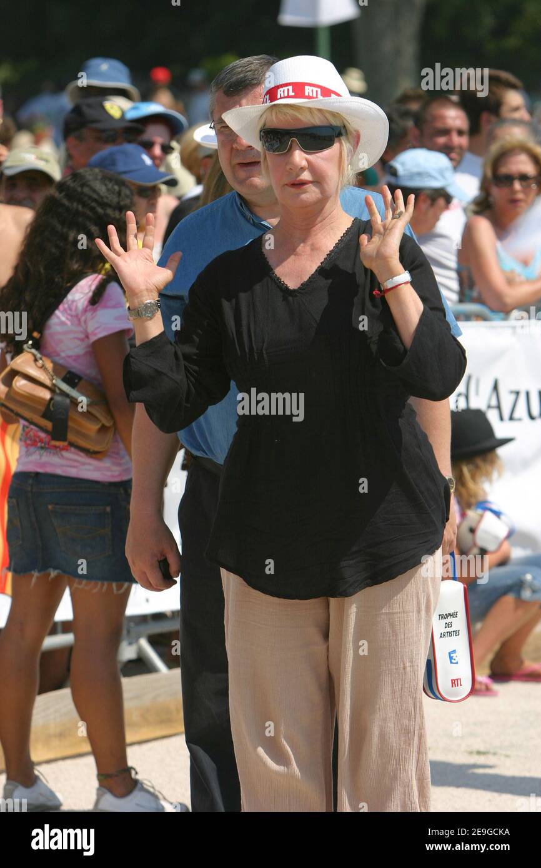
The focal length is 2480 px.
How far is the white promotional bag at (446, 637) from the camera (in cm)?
629.7
